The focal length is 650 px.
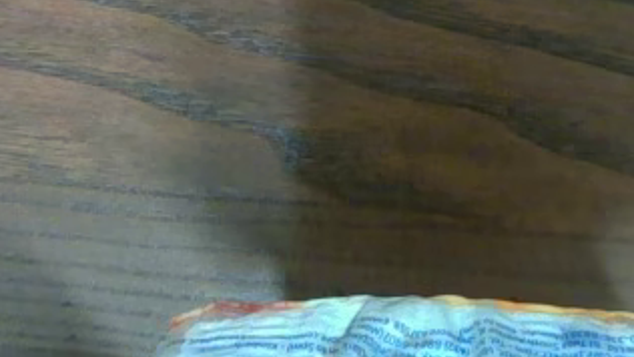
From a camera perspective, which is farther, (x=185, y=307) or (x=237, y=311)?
(x=185, y=307)

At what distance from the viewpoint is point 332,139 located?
12.3 centimetres

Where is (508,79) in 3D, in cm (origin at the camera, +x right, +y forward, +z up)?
(3.5, 11.6, 1.8)

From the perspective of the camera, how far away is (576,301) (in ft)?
0.39

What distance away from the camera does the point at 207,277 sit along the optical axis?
0.13m

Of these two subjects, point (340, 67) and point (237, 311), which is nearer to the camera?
point (237, 311)

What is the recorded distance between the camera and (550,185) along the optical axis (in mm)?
117

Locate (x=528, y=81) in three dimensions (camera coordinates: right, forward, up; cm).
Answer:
(3.8, 11.5, 1.8)

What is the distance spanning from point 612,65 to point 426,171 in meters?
0.04

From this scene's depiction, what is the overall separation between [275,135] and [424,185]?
0.03 m

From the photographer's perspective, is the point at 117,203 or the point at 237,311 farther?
the point at 117,203

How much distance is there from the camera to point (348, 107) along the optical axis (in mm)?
121

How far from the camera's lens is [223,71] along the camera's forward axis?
0.406ft

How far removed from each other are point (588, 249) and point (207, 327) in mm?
76

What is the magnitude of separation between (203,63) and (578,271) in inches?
3.15

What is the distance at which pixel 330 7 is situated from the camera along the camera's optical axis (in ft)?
0.39

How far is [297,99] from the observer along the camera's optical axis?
122 mm

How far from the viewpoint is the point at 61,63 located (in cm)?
12.8

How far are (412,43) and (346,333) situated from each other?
63 mm

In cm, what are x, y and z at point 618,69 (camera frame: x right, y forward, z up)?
(5.4, 11.3, 2.0)

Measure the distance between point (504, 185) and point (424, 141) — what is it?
0.056 ft
